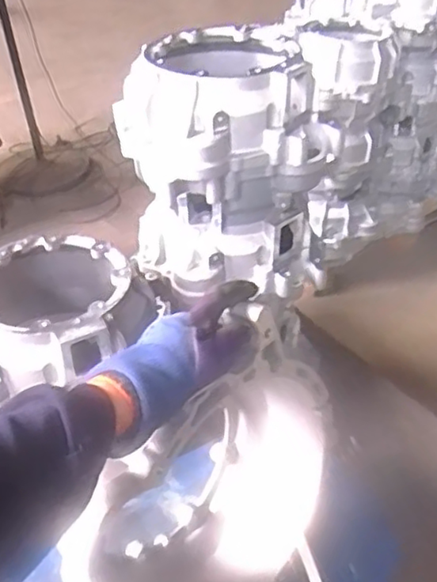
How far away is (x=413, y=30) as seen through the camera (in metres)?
1.85

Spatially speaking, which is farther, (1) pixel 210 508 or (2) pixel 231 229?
(2) pixel 231 229

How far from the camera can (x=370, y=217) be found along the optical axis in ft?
6.68

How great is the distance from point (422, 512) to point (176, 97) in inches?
30.72

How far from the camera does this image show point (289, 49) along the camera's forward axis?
102.0 centimetres

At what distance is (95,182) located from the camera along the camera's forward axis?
2739mm

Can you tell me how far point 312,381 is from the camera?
67.7cm

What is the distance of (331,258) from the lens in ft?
7.08

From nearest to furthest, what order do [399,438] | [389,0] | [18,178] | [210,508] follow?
[210,508] < [399,438] < [389,0] < [18,178]

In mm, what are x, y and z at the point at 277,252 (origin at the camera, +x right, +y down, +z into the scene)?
(103, -67, 1107)

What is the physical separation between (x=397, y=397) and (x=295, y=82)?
0.65 meters

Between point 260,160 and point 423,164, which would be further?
point 423,164

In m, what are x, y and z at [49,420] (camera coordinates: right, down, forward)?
(-0.115, 0.088, 0.424)

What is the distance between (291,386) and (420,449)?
0.54 m

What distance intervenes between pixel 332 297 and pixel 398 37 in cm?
87.1

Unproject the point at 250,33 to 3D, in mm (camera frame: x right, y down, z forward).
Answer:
(55, -441, 1093)

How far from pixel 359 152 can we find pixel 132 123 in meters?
1.04

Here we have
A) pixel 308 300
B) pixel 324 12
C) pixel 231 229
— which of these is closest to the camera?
pixel 231 229

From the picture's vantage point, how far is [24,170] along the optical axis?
2788 millimetres

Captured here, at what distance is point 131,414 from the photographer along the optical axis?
18.31 inches

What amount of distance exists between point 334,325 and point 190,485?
1.45m

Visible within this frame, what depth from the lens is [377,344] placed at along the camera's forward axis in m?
2.15
